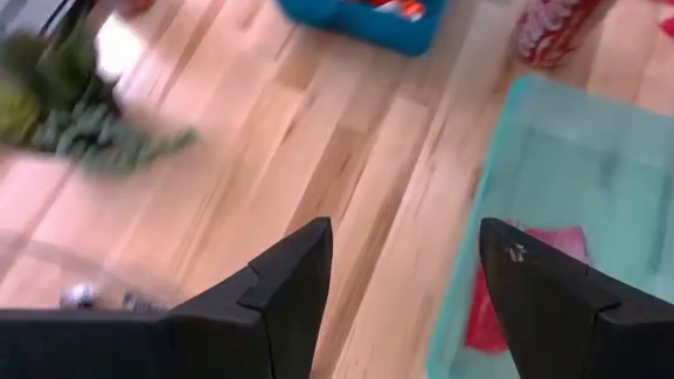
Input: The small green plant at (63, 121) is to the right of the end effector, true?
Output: no
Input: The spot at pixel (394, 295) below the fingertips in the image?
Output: yes
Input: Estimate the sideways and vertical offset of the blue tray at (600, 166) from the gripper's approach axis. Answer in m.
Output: right: 0.202 meters, down: 0.062 meters
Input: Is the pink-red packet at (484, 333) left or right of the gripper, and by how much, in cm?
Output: right: 7.8 centimeters
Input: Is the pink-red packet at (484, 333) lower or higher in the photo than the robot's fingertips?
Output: lower
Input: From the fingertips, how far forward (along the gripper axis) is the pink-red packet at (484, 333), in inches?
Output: 5.9 inches
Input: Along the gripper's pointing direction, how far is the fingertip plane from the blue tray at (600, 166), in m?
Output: 0.241 meters
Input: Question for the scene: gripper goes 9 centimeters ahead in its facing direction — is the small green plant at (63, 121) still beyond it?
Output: yes
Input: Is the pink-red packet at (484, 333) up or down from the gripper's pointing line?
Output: down
